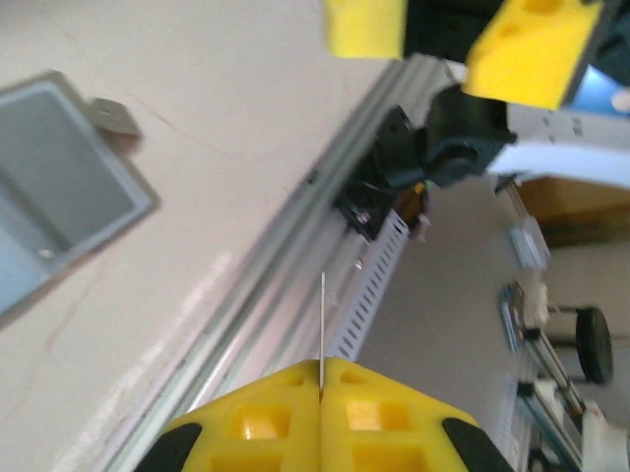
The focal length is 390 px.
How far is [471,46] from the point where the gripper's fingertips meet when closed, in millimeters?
178

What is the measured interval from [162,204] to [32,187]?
0.079 m

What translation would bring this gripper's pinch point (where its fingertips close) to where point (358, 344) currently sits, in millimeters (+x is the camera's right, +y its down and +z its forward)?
(43, 78, 307)

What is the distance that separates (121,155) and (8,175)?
0.214 feet

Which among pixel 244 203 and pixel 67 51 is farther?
pixel 244 203

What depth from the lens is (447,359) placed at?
1.691 ft

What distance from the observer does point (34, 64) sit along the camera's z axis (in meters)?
0.236

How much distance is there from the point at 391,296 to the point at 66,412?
0.328 meters

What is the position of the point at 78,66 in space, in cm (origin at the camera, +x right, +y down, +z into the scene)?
(-15.7, -11.2, 25.3)

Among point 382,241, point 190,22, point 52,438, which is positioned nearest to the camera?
point 52,438

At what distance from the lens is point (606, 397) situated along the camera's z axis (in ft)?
5.844

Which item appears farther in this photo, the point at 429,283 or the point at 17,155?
the point at 429,283

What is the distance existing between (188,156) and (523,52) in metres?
0.243

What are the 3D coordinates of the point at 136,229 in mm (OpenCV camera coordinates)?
(-122, -4, 264)

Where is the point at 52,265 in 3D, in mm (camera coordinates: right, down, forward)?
(-152, 18, 222)

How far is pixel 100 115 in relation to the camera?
0.237 metres

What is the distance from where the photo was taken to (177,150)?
0.293 metres

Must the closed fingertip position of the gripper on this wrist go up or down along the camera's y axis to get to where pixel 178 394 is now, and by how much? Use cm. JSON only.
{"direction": "down", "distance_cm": 7.5}

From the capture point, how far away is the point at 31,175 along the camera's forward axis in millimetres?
221

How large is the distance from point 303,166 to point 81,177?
0.201 metres

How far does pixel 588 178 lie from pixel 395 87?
0.266 metres

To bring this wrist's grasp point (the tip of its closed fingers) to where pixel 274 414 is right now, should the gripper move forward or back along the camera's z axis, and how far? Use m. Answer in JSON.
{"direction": "back", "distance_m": 0.022}

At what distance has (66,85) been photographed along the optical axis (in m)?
0.246

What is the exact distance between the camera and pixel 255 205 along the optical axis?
13.25 inches

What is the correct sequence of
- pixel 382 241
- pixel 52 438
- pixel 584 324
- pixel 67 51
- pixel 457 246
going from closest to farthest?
pixel 52 438 < pixel 67 51 < pixel 382 241 < pixel 457 246 < pixel 584 324

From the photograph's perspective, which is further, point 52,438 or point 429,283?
point 429,283

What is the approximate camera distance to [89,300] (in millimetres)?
237
